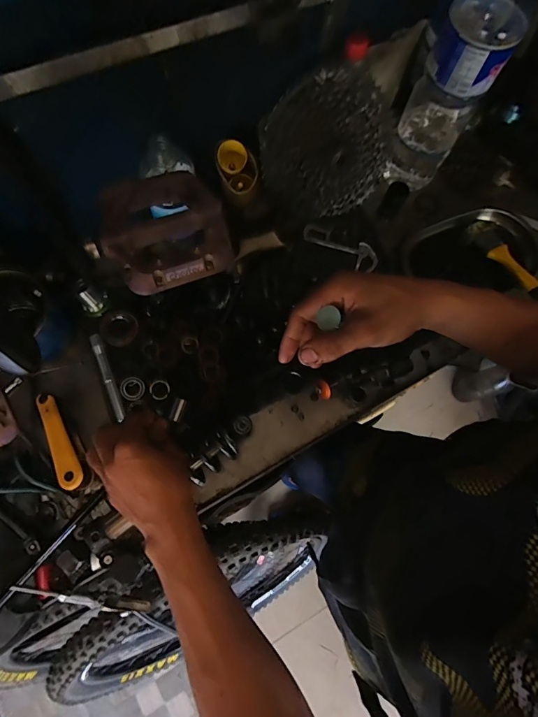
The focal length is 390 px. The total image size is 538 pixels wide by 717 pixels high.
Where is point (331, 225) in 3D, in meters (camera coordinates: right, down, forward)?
(0.101, -0.214, 0.625)

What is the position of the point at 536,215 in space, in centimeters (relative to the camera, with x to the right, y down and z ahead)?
(44.5, -23.7, 64.6)

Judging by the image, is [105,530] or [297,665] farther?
[297,665]

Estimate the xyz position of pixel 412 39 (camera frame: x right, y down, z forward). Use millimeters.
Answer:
(208, -462, 563)

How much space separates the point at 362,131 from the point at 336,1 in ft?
0.48

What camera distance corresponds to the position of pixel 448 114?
607 mm

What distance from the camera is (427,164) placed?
653 millimetres

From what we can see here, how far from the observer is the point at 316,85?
507 millimetres

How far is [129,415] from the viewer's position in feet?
1.72

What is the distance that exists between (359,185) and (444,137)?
164 millimetres

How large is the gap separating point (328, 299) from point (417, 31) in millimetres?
499

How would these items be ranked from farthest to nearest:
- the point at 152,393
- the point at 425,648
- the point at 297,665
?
the point at 297,665
the point at 152,393
the point at 425,648

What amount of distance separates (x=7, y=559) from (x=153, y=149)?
51.7 centimetres

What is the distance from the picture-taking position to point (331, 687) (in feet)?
3.80

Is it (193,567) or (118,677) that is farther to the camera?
(118,677)

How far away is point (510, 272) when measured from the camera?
0.59 m

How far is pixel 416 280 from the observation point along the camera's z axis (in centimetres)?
34.0

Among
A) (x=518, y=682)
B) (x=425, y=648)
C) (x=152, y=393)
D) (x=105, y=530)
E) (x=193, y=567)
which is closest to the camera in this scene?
(x=518, y=682)

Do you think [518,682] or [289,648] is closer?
[518,682]

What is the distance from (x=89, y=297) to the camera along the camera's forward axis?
0.54 metres

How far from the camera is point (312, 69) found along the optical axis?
50.0 centimetres

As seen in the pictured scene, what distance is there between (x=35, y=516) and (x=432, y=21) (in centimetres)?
85.3

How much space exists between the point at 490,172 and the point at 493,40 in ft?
0.91
